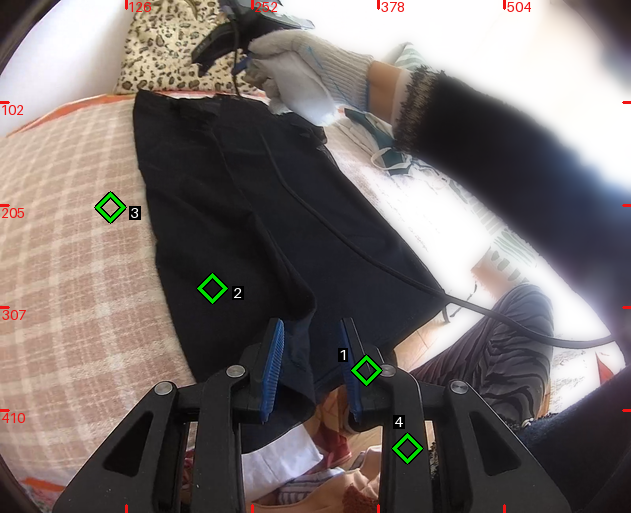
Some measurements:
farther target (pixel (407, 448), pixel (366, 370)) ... Pixel (366, 370).
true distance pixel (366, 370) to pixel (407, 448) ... 3.7 cm.
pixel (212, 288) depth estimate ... 19.6 cm.
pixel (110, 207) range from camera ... 19.4 cm.
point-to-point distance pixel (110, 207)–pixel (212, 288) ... 15.6 cm.
